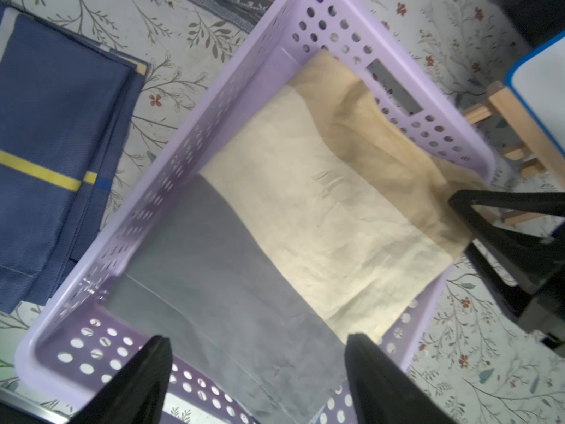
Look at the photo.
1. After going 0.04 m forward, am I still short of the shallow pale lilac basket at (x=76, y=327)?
yep
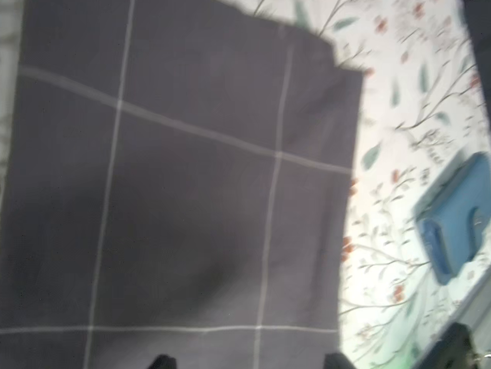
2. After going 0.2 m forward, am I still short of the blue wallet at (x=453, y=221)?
nope
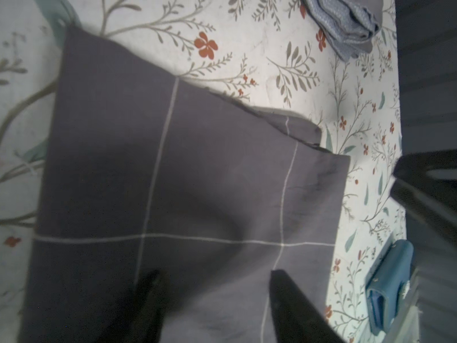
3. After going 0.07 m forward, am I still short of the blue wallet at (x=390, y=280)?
yep
